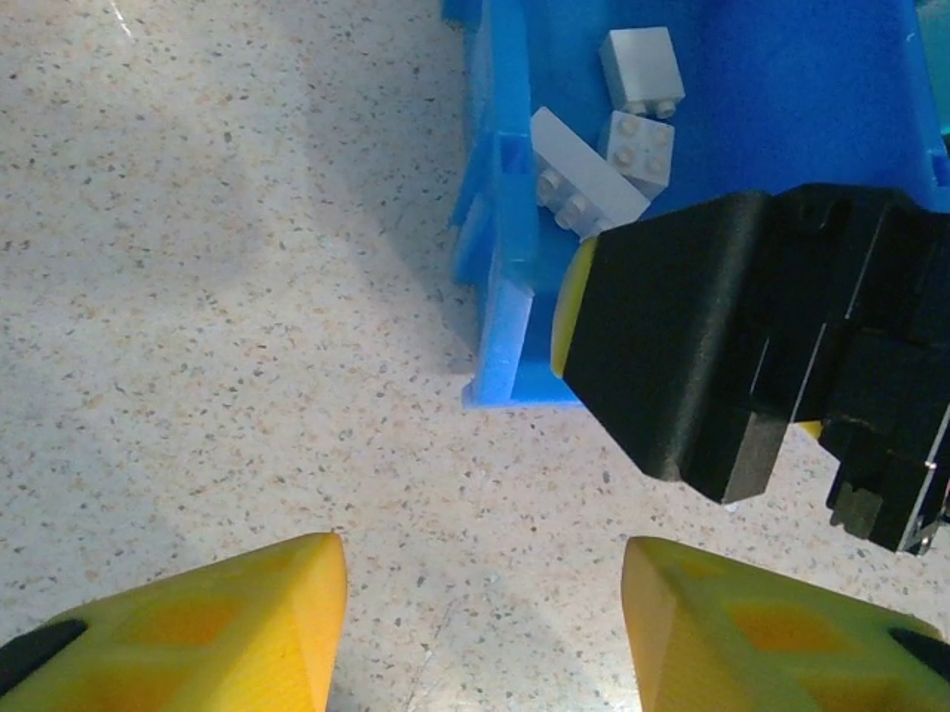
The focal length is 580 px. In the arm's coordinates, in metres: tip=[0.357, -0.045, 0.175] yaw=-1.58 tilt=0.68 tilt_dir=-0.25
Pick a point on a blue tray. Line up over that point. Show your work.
Blue tray: pixel (809, 89)
Going straight down, the gripper lands at: (413, 503)
Error right in the image ~ 0.148 m
Error up in the image ~ 0.163 m
Image right, in the arm's axes = (cos(yaw), sin(yaw)) = (cos(-1.58), sin(-1.58)) = (-0.009, -1.000)
Image up, in the arm's axes = (-sin(yaw), cos(yaw)) = (1.000, -0.009)
Move = error right * image right + error up * image up = 0.148 * (-0.009, -1.000) + 0.163 * (1.000, -0.009) = (0.162, -0.149) m
Goal = tip + move = (0.357, -0.045) + (0.162, -0.149) = (0.519, -0.194) m
Length of the move = sqrt(0.162**2 + (-0.149)**2) = 0.220 m
Lined up already (within 0.02 m)? 0.220 >= 0.02, so no
